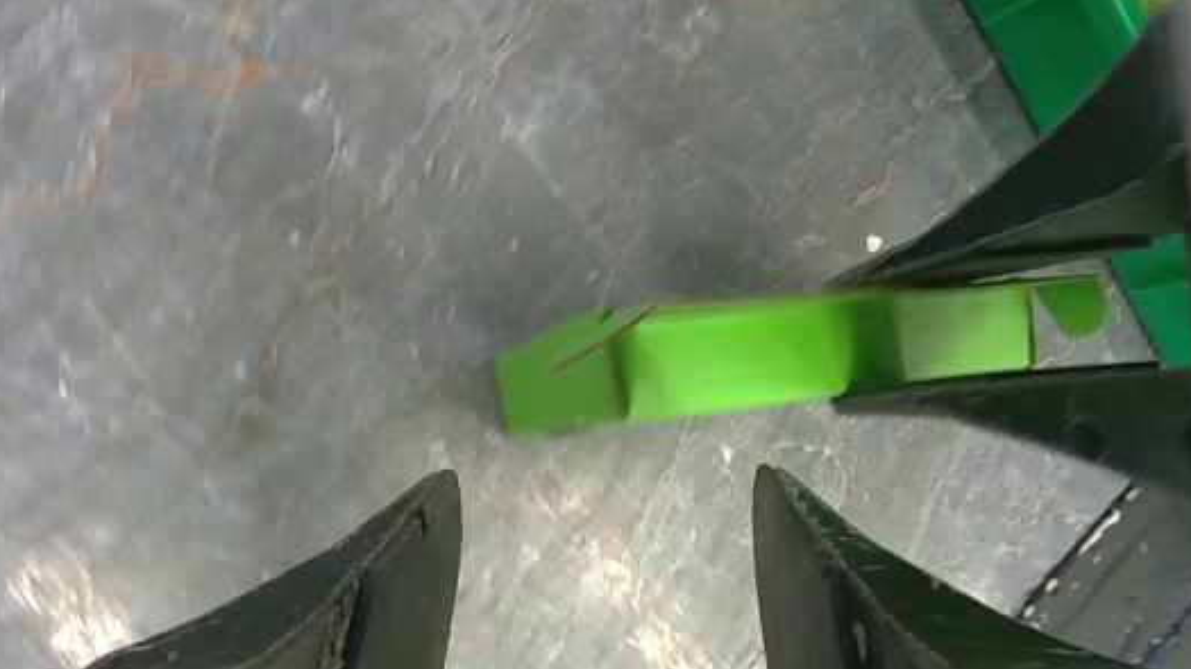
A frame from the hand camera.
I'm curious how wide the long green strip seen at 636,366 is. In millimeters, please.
It's about 24 mm across.
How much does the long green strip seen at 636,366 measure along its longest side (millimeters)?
I'd guess 164 mm.
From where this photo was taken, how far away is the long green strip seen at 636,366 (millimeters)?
Close to 190 mm.
